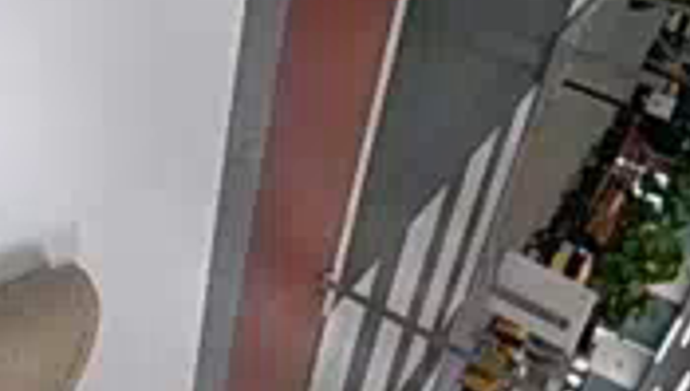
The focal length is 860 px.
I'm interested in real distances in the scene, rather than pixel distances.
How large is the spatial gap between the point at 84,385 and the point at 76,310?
114 mm

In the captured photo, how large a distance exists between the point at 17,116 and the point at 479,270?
744.5 centimetres

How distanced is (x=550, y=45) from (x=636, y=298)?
4992 millimetres

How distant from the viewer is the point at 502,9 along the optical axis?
474.1cm

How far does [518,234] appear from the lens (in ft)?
29.405

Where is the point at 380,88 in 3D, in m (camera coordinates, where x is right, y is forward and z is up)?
(0.138, 3.433, 0.432)

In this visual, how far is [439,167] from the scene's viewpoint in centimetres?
496.9

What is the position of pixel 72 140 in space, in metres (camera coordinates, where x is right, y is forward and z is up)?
(-0.144, 0.445, 0.030)

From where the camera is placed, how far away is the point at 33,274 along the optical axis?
45.8 cm

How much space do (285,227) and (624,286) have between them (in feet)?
27.140

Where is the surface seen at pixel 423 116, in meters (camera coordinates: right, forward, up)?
(0.381, 4.213, 0.393)

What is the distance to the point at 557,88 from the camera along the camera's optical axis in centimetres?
722.9

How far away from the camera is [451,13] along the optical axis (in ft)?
12.783

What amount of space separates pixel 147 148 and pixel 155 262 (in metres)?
0.095

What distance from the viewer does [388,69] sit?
3.393 meters

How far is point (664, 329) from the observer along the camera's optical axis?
14928 mm

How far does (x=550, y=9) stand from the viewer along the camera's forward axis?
6015mm
